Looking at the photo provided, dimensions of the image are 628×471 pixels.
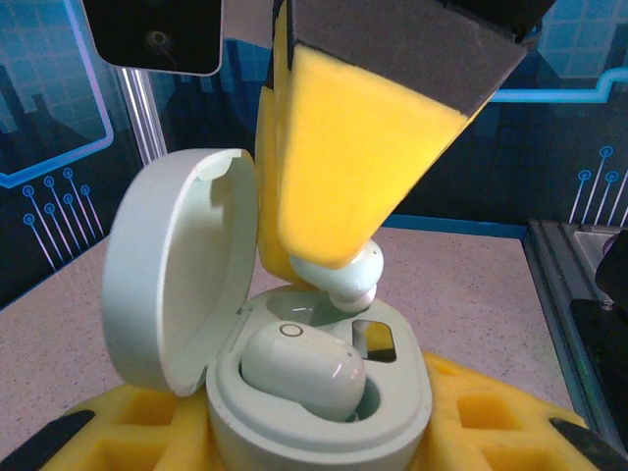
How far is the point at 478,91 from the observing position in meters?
0.07

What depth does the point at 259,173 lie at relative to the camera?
10.8 cm

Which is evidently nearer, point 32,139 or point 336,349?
point 336,349

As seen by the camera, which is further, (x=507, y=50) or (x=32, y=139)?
(x=32, y=139)

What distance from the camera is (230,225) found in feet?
0.29

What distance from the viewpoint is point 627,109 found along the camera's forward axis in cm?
53.2

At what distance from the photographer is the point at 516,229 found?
2.140 feet

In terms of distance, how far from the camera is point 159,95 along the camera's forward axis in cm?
74.0

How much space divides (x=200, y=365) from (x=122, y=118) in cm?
78.6

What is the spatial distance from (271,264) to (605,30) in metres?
0.63

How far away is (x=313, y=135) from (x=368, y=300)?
1.59 inches

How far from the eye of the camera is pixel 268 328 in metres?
0.06

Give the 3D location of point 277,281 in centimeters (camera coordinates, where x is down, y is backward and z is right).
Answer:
(6.6, -54.6, -5.2)

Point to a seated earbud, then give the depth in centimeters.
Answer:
[299,371], 5.8 centimeters

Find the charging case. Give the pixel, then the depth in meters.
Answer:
(402, 402), 0.058 meters

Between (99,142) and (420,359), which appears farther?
(99,142)

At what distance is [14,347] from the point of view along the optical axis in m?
0.46

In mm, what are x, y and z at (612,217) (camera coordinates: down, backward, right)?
(-28, -605, 479)

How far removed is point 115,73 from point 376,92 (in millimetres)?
785
